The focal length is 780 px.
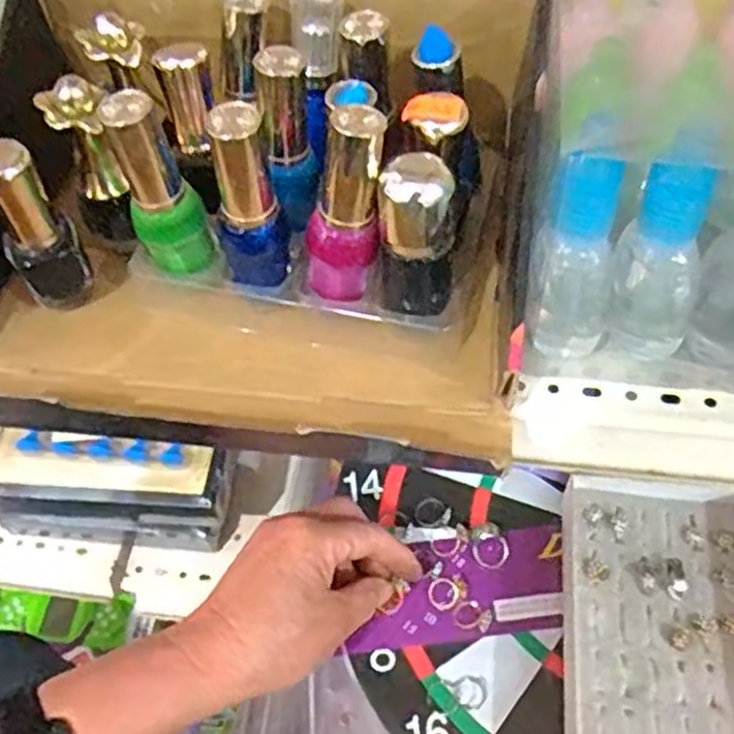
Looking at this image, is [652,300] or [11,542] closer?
[652,300]

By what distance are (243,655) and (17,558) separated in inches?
9.71

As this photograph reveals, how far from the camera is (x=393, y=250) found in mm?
291

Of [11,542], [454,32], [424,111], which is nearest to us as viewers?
[424,111]

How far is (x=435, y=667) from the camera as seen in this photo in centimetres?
42.6

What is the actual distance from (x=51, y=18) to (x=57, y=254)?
0.120 m

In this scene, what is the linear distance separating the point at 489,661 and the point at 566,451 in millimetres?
169

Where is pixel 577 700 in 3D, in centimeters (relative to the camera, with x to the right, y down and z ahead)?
(10.7, 16.9, 39.5)

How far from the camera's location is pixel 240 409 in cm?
30.8

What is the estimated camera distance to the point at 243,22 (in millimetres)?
319

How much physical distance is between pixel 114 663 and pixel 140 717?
29 mm

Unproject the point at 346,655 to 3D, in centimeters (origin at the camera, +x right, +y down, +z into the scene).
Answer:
(-1.1, 16.0, 43.3)

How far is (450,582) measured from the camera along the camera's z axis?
0.450 metres

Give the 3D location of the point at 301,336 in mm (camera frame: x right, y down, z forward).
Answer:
(-28, -13, 330)

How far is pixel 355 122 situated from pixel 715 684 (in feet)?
1.096

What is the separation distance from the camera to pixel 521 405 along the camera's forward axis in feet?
1.015

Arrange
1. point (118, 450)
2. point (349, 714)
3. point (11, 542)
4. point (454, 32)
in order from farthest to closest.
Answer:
point (11, 542) > point (118, 450) > point (349, 714) > point (454, 32)

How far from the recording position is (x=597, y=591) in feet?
1.400

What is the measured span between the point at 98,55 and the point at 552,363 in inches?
8.94

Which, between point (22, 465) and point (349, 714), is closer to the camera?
point (349, 714)

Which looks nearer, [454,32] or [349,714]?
[454,32]

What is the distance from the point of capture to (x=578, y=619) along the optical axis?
41.9cm

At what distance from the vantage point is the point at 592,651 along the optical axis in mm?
409
